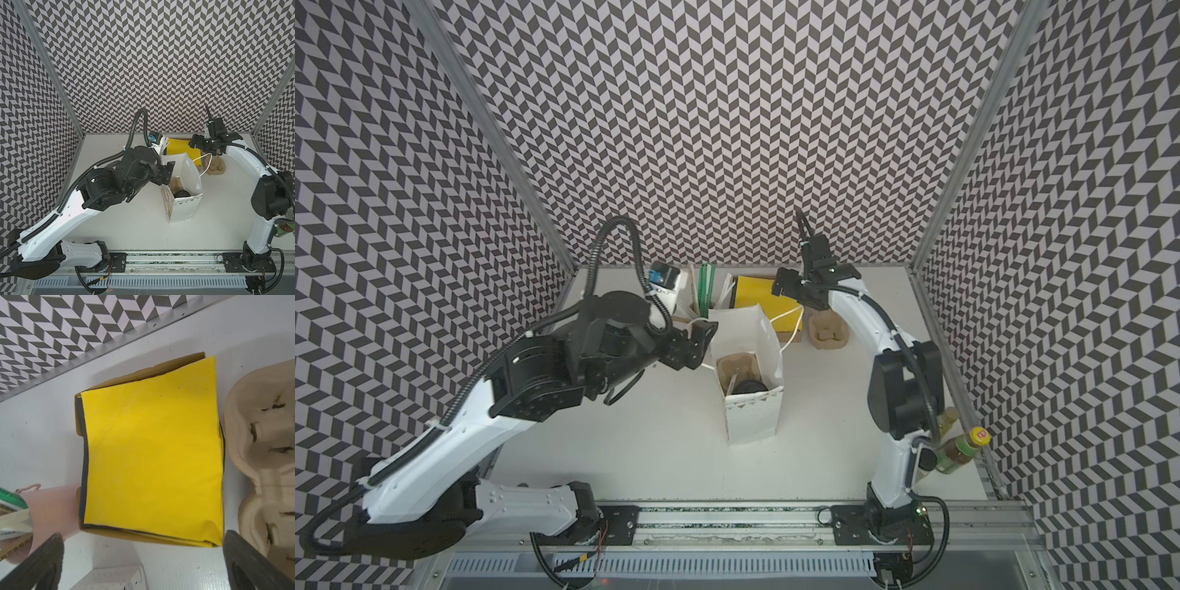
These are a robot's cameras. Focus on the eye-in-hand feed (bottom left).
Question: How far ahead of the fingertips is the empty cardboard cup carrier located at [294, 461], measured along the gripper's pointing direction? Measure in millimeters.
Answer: 65

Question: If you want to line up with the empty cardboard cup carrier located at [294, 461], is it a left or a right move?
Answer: right

